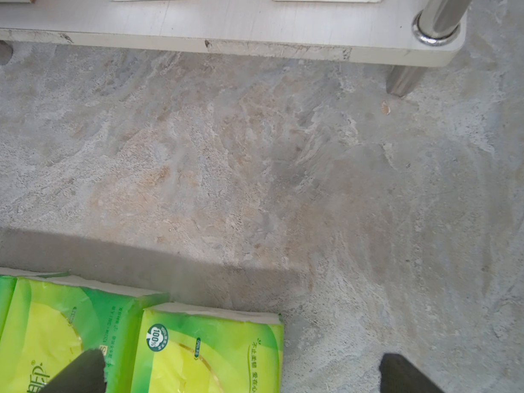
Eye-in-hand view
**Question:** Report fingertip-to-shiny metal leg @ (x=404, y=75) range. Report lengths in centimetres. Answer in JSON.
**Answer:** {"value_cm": 26}

